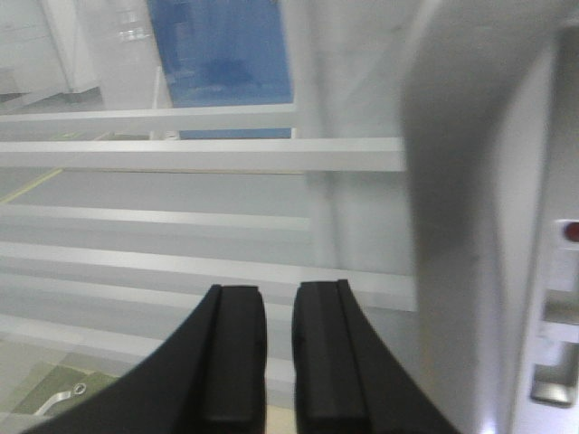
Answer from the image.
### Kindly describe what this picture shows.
The picture shows a pair of black gripper fingers in front of a structure of whitish horizontal bars, with a blurred grey vertical part on the right and a blue area behind the bars at the top.

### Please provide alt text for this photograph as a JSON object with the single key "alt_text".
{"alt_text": "Close view past two dark gripper fingers towards pale horizontal bars and a blurred grey upright."}

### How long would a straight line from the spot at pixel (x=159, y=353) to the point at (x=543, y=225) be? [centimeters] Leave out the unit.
14

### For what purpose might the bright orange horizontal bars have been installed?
The horizontal bars are whitish, not orange.

